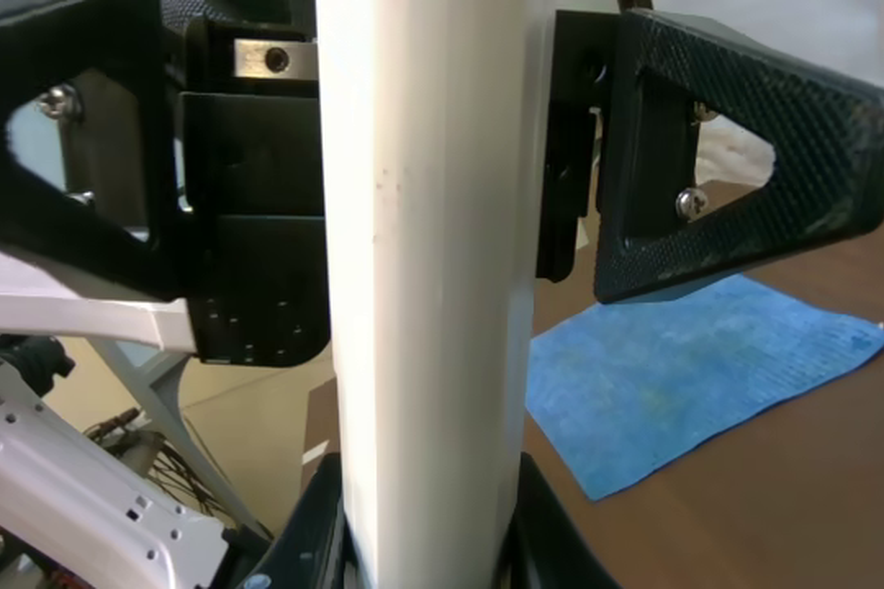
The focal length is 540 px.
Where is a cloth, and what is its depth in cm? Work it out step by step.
Location: (652, 373)
Opposite edges: (543, 431), (796, 299)
Span in the image = √((796 − 543)² + (431 − 299)²) = 285 px
Actual span ≈ 30.2 cm
Depth = focal length × actual span ÷ span in the image = 540 × 30.2 ÷ 285 = 57.2 cm
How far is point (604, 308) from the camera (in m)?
0.72
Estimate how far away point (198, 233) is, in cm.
13.2
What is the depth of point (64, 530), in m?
0.33
